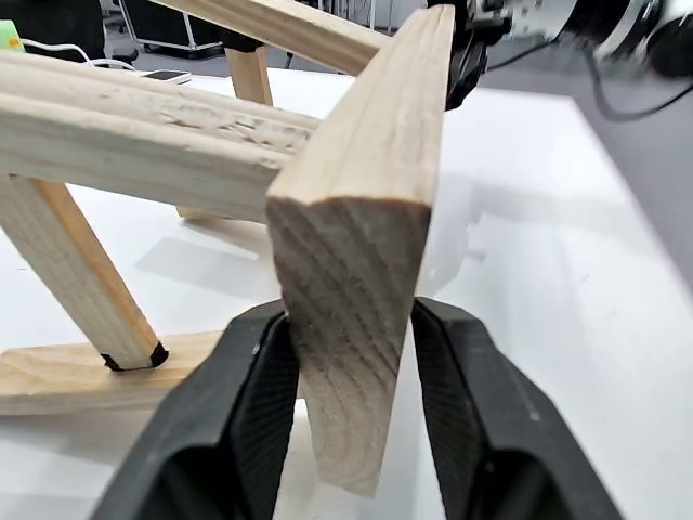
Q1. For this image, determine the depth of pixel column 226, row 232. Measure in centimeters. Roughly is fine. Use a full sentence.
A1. Along the camera's viewing axis, pixel column 226, row 232 is 32 centimeters out.

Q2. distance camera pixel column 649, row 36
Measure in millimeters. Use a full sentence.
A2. The distance from the camera to pixel column 649, row 36 is 262 millimeters.

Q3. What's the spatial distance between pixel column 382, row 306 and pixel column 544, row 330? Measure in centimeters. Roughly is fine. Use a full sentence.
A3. The straight-line distance between pixel column 382, row 306 and pixel column 544, row 330 is 22 centimeters.

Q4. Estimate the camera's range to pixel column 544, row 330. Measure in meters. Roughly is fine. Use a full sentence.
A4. Pixel column 544, row 330 has a depth from the camera of 0.24 meters.

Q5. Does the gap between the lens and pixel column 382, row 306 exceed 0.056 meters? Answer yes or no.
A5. Yes

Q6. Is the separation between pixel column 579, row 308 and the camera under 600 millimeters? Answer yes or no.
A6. Yes

